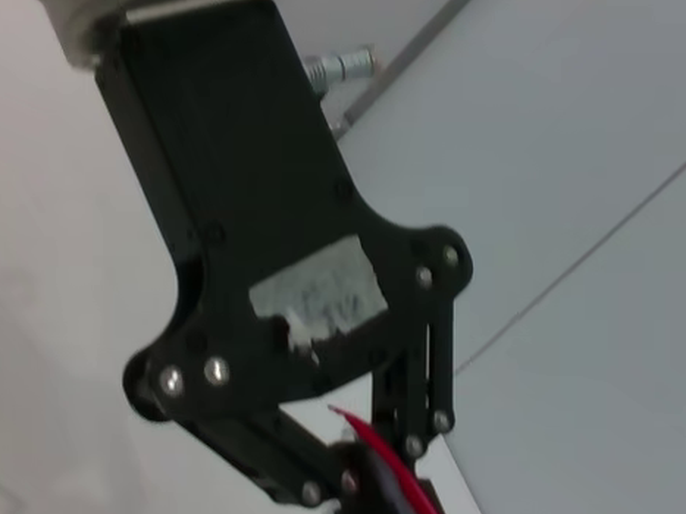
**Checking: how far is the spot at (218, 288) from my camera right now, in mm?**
168 mm, roughly.

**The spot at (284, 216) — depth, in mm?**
It's 176 mm away.

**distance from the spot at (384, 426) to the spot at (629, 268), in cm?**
39.5 cm

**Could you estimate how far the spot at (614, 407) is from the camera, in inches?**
I'd say 20.4 in.

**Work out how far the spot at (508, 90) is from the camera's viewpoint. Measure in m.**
Roughly 0.695 m.

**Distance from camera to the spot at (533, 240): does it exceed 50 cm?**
Yes.

